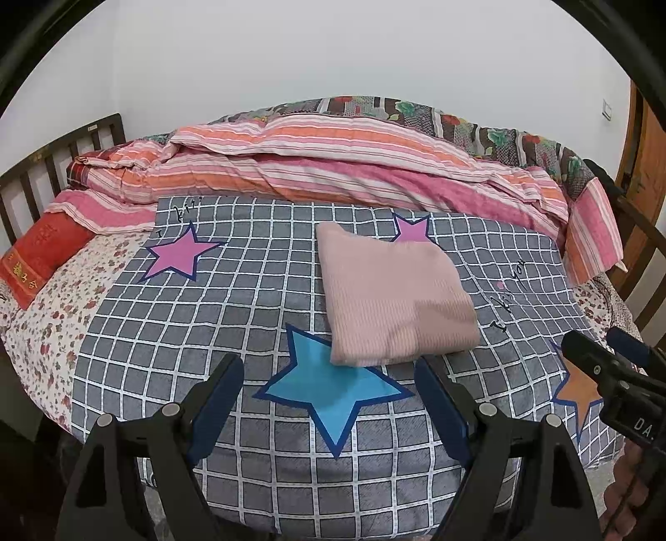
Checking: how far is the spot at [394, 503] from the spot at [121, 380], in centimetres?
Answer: 35.5 centimetres.
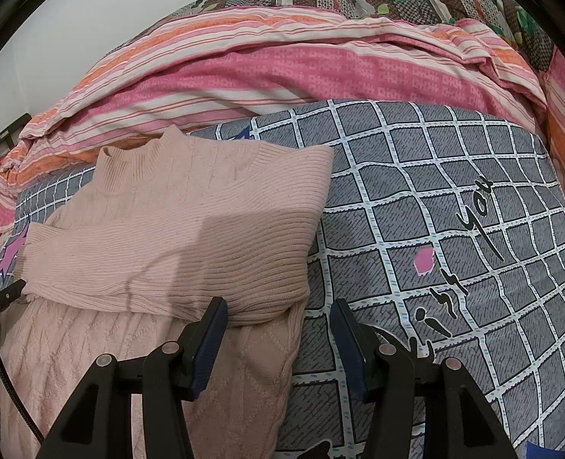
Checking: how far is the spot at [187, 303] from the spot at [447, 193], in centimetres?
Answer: 20.5 centimetres.
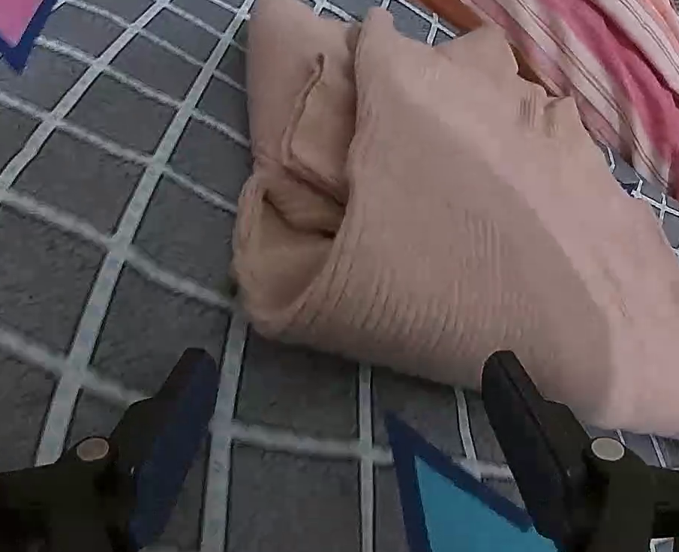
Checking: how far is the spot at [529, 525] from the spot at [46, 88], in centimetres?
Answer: 23.6 centimetres.
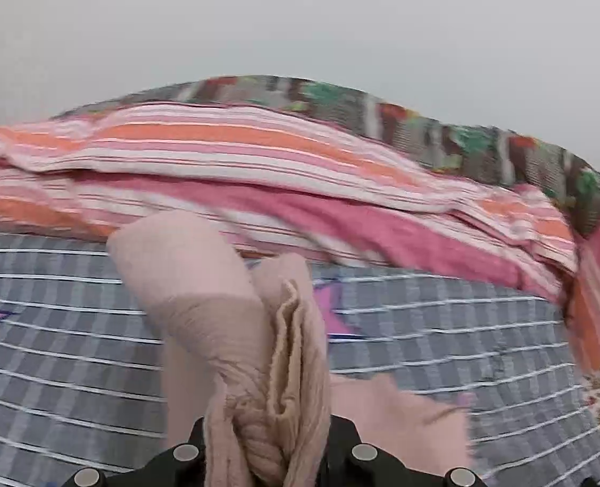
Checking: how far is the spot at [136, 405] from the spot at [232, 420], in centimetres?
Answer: 21.9 centimetres.
